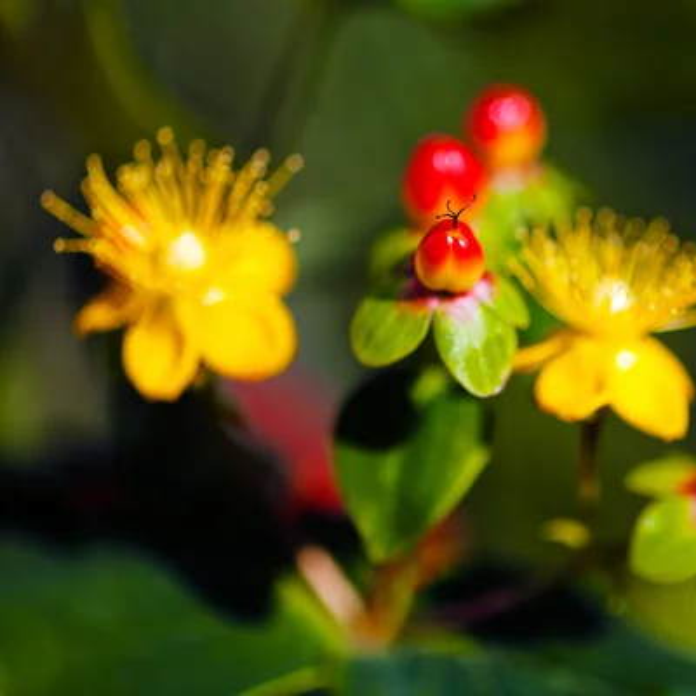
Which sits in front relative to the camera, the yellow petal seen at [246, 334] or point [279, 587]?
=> the yellow petal seen at [246, 334]
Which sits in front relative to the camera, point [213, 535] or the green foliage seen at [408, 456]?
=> the green foliage seen at [408, 456]
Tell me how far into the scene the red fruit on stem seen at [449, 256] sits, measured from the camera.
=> 21.7 cm
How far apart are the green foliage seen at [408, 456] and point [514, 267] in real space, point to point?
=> 2.5 cm
